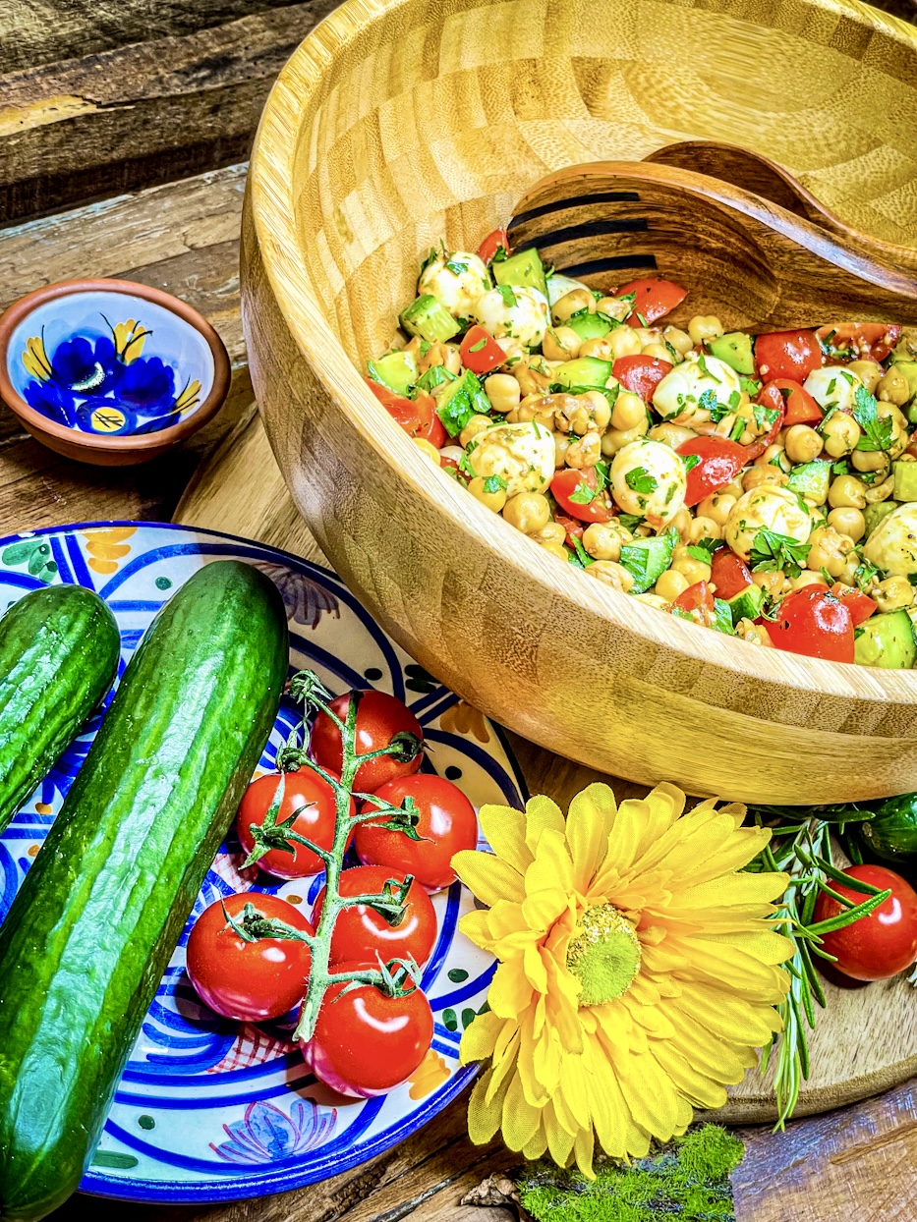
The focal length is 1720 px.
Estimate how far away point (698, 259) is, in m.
0.651
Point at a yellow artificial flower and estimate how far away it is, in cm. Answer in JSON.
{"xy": [617, 968], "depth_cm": 48.4}
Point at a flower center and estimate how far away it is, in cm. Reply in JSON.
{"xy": [602, 955], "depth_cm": 48.4}
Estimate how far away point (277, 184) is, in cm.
49.2
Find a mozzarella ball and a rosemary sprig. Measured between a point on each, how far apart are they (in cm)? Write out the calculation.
Mozzarella ball: pixel (515, 456), depth ≈ 56.3 cm
Rosemary sprig: pixel (797, 922), depth ≈ 52.3 cm
Difference across the image ≈ 16.8 cm
Depth difference = 56.3 − 52.3 = 4.0 cm
Straight-line distance = √(difference across the image² + depth difference²) = √(16.8² + 4.0²) = 17.3 cm
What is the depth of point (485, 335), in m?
0.610
